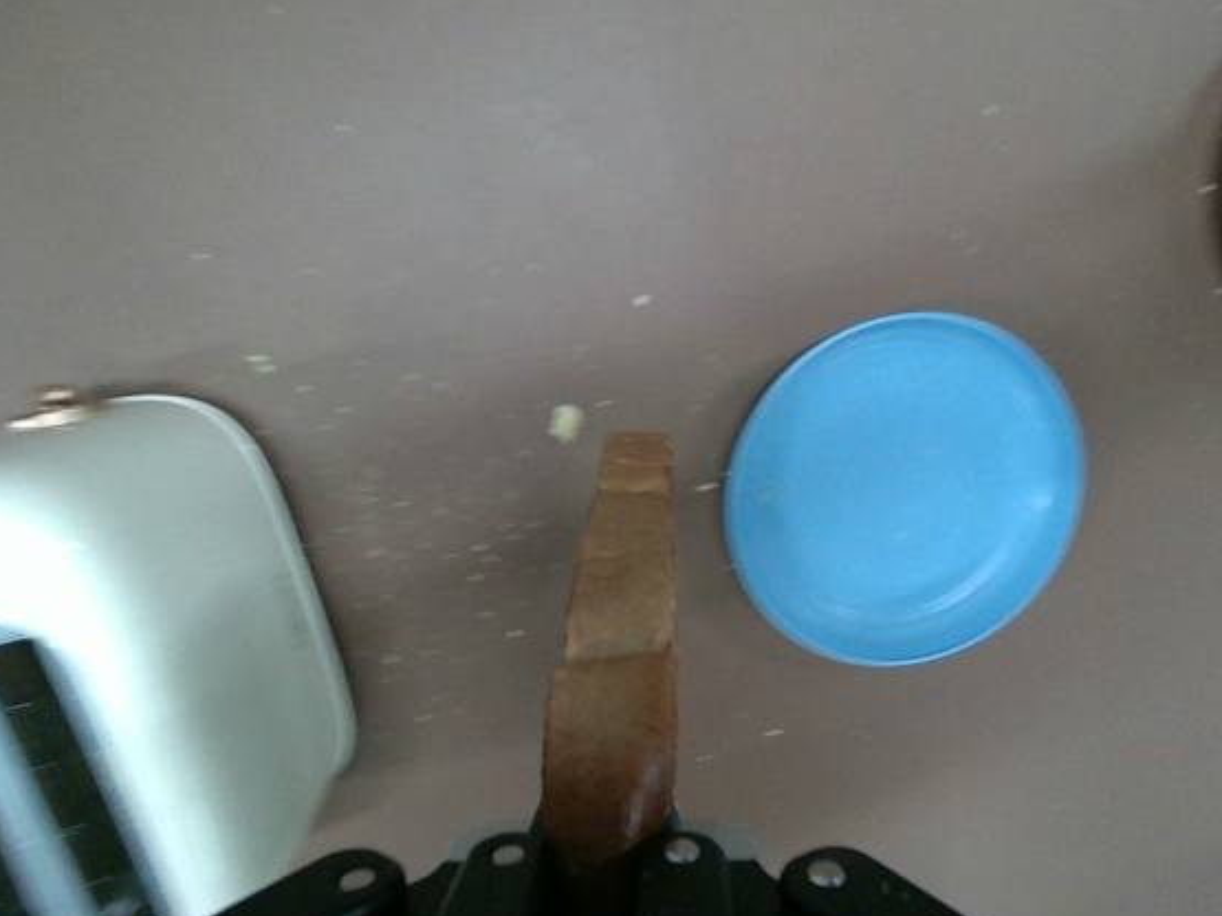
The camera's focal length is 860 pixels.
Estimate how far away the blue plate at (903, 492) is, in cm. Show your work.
Real size ≈ 20.0 cm
Opposite edges: (727, 488), (1082, 488)
Size in the image = 1082 − 727 = 355 px
Distance from the camera = focal length × real size ÷ size in the image = 860 × 20.0 ÷ 355 = 48.5 cm
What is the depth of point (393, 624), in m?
0.470
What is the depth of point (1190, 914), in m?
0.585
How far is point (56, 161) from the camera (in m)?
0.396
